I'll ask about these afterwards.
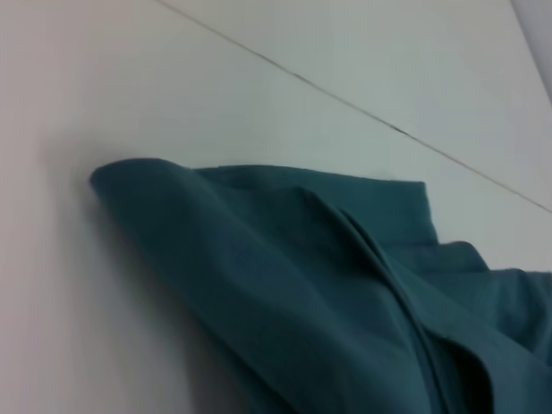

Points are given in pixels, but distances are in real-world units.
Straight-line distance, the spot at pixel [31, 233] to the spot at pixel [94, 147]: 1.9 in.
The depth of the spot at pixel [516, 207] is 21.1 in.
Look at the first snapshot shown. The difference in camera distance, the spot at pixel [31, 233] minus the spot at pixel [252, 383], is -1.3 in.
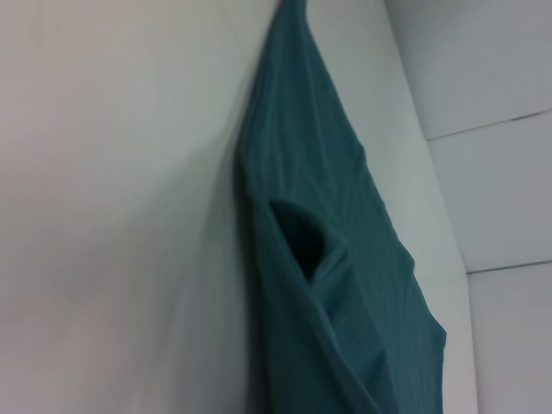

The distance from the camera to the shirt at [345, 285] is 11.5 in.
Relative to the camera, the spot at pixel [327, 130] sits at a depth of 17.7 in.
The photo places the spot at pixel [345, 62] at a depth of 21.8 in.
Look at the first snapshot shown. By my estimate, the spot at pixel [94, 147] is 8.6 in from the camera.
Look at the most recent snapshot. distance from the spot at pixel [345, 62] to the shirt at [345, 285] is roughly 13.0 in
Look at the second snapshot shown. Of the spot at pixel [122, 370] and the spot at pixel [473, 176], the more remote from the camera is the spot at pixel [473, 176].
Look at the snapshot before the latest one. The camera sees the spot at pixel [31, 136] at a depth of 8.0 in.
